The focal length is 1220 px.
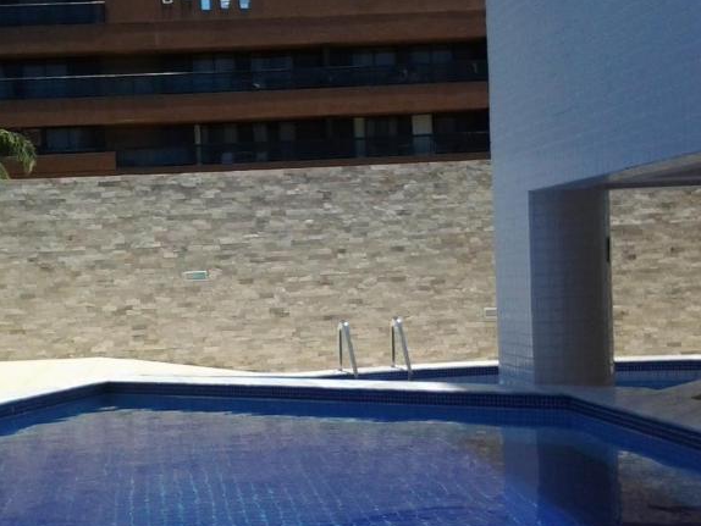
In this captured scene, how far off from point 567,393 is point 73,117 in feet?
67.5

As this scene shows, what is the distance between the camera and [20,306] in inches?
658

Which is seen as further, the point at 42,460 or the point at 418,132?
the point at 418,132

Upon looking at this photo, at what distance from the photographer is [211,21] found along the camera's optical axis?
30143 millimetres

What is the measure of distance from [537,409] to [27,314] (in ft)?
27.1

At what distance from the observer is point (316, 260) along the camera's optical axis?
17.1 meters

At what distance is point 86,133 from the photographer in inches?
1193

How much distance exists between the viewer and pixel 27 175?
28.0m

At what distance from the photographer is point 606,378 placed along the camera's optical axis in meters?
11.9

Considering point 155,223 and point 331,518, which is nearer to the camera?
point 331,518

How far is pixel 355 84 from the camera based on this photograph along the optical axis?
30553mm

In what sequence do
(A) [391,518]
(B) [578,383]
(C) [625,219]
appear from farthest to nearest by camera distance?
1. (C) [625,219]
2. (B) [578,383]
3. (A) [391,518]

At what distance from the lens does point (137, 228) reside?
16.9 meters

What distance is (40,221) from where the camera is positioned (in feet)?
55.0

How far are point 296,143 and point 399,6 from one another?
480 centimetres

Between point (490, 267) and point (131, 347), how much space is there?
16.9ft

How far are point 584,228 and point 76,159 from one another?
19.9m

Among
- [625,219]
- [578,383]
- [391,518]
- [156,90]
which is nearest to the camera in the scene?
[391,518]

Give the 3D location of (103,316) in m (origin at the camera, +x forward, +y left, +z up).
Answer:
(16.87, 3.45, -0.75)

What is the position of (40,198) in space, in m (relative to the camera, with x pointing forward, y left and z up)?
(16.79, 4.30, 0.91)

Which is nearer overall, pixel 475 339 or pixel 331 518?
pixel 331 518

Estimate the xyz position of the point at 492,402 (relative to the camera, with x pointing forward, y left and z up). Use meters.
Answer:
(11.52, -1.33, -1.30)

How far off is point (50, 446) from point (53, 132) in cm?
2066
